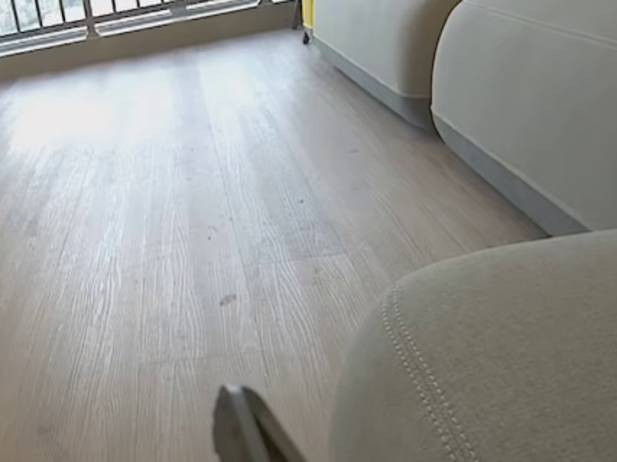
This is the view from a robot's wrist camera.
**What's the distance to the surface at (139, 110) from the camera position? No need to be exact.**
230 centimetres from the camera.

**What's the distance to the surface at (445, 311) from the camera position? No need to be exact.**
48 centimetres from the camera.

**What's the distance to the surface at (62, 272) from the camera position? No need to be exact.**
128 centimetres from the camera.

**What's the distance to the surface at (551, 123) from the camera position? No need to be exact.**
114 centimetres from the camera.

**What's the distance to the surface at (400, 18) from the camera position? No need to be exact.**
167 centimetres from the camera.

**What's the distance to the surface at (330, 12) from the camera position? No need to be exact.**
228 centimetres from the camera.

